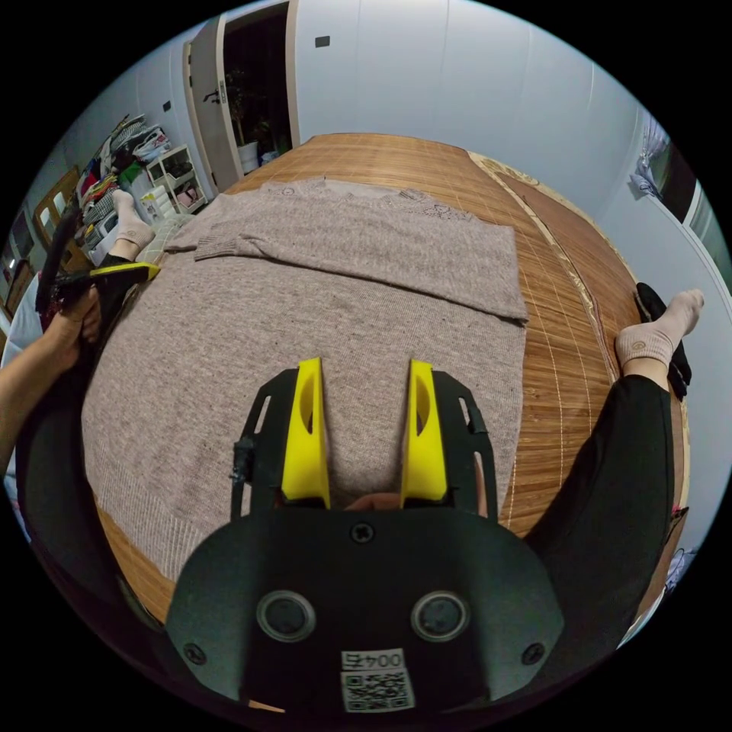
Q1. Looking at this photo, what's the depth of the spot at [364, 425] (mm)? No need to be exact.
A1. 147

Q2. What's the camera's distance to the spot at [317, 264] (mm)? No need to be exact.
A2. 208

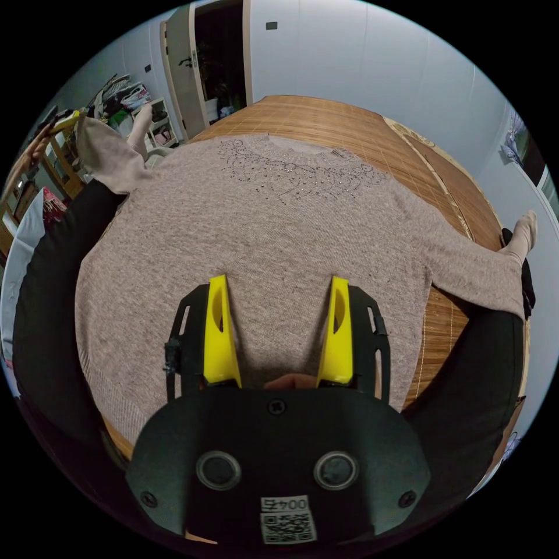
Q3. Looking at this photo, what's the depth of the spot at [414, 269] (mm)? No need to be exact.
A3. 165

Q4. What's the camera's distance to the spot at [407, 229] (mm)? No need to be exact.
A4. 190

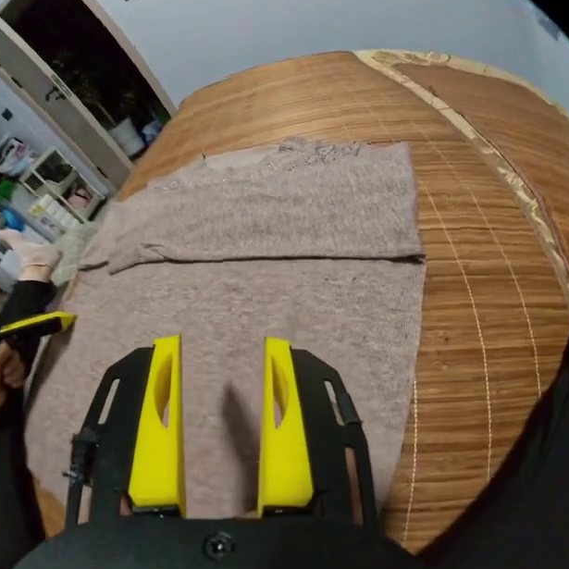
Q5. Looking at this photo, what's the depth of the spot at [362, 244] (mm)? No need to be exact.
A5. 263

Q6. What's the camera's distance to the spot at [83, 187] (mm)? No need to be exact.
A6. 1766

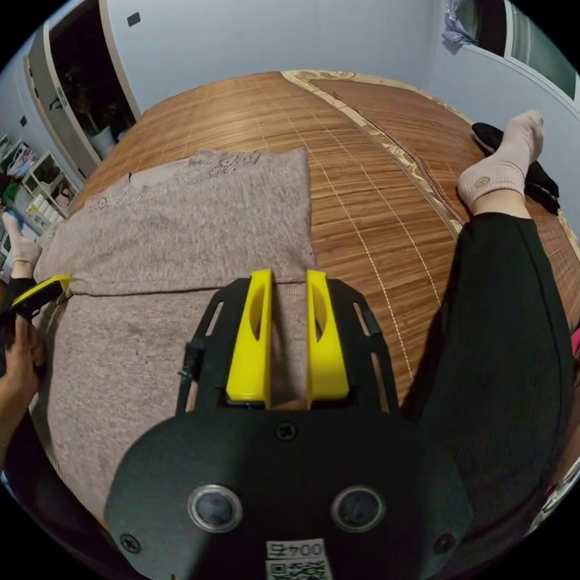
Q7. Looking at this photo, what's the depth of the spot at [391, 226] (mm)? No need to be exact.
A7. 204

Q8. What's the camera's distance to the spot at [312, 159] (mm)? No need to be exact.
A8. 260

